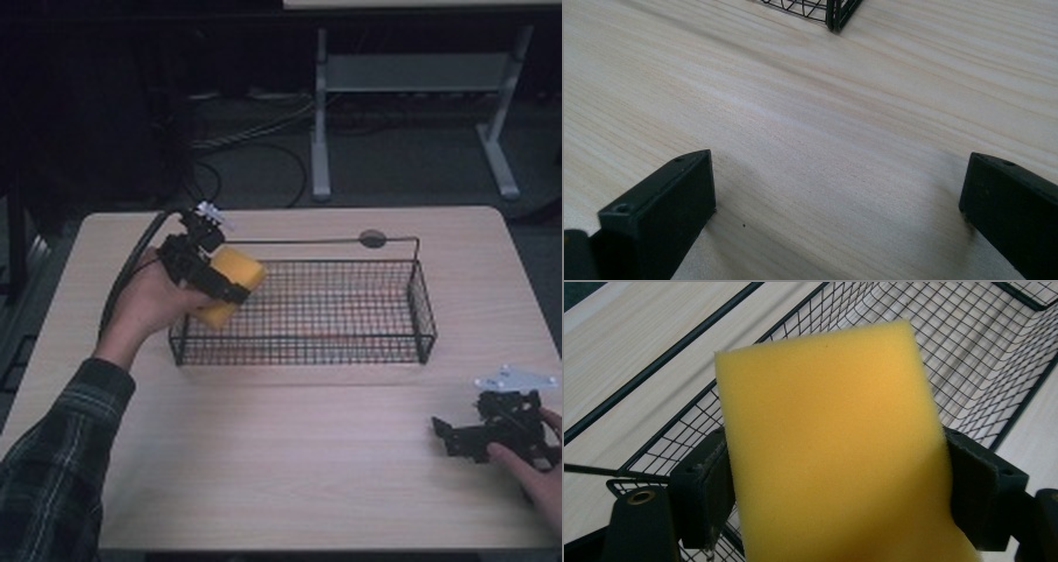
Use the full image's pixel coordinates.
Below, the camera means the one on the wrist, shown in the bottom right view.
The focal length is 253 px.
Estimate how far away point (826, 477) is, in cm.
7.5
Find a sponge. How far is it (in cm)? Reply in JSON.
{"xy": [838, 451], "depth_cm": 7.7}
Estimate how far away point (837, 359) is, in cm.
8.0
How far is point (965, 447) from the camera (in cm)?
7.7
